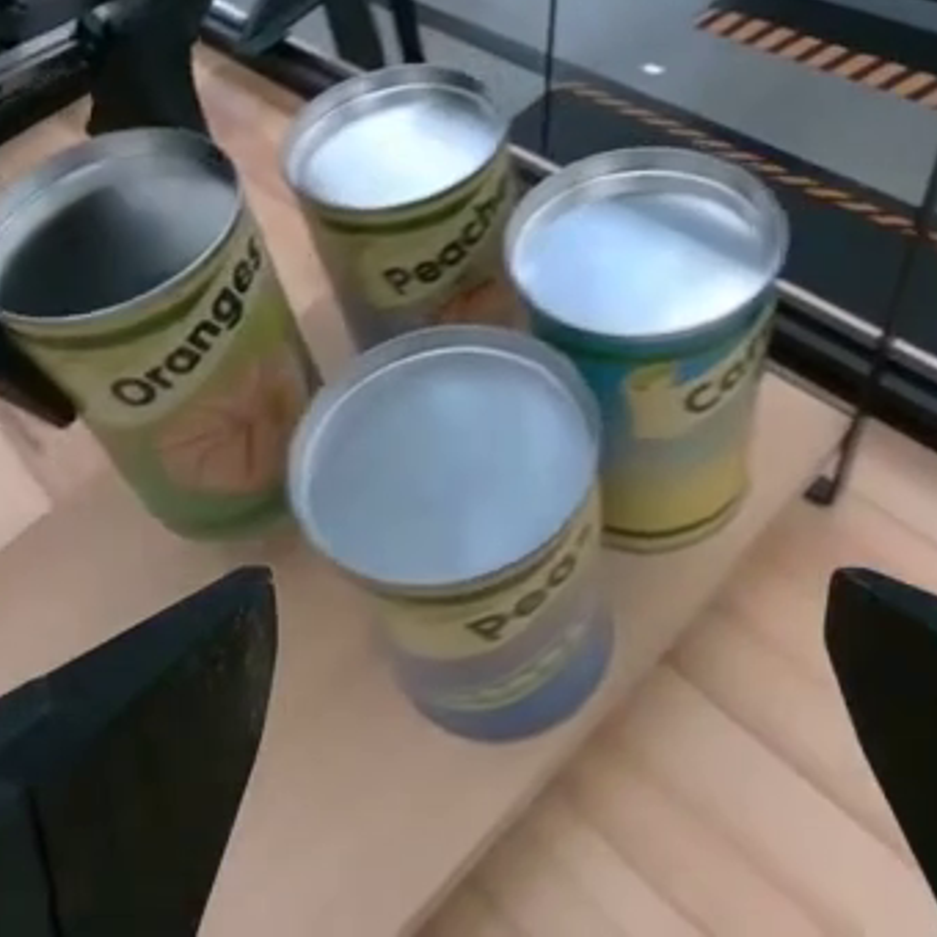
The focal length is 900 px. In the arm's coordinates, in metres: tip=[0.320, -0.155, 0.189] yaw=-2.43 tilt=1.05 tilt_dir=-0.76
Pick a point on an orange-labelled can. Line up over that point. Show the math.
Orange-labelled can: pixel (144, 318)
Where the gripper would land: (634, 925)
Error right in the picture ≈ -0.094 m
Error up in the picture ≈ 0.097 m
Picture right, in the arm's axes = (cos(yaw), sin(yaw)) = (cos(-2.43), sin(-2.43)) = (-0.757, -0.653)
Picture up, in the arm's axes = (-sin(yaw), cos(yaw)) = (0.653, -0.757)
Move = error right · picture right + error up · picture up = -0.094 · (-0.757, -0.653) + 0.097 · (0.653, -0.757) = (0.134, -0.012) m
New position = tip + move = (0.320, -0.155) + (0.134, -0.012) = (0.454, -0.167) m
Distance to move = √(0.134² + (-0.012)²) = 0.135 m
Already lined up (within 0.02 m)? 0.135 ≥ 0.02, so no
